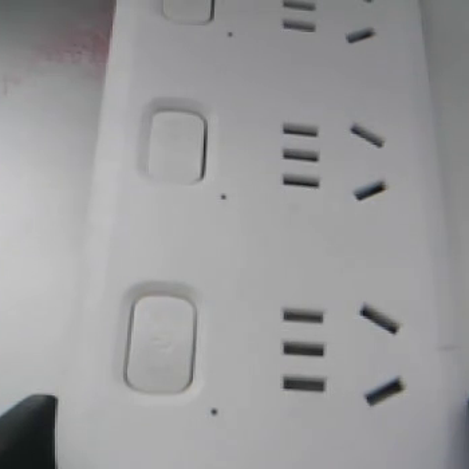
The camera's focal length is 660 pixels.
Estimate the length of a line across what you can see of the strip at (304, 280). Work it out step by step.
True size: about 6.4 cm
Opposite edges: (87, 280), (450, 280)
Apparent size = 450 - 87 = 363 px
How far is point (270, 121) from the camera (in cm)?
12.7
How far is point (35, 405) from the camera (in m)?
0.11
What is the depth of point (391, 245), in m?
0.12
